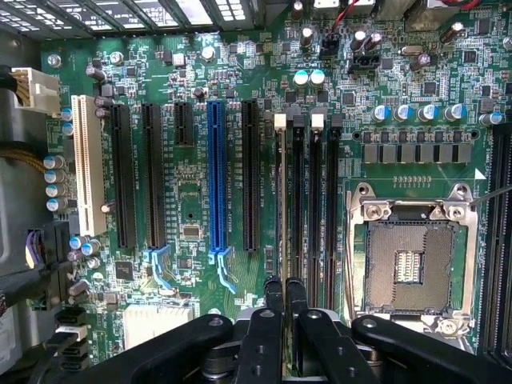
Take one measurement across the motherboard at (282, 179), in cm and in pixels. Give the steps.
Actual size ≈ 27.5 cm
Edges: (48, 187), (498, 173)
Apparent size = √((498 − 48)² + (187 − 173)²) = 450 px
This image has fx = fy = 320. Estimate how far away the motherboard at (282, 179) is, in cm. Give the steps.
Depth = focal length × actual size ÷ apparent size = 320 × 27.5 ÷ 450 = 19.6 cm
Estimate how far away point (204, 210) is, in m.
0.20
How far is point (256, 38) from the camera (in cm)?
18.7
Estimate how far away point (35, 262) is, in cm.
17.0
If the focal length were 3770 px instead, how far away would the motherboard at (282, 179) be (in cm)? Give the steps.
Depth = focal length × actual size ÷ apparent size = 3770 × 27.5 ÷ 450 = 230.4 cm
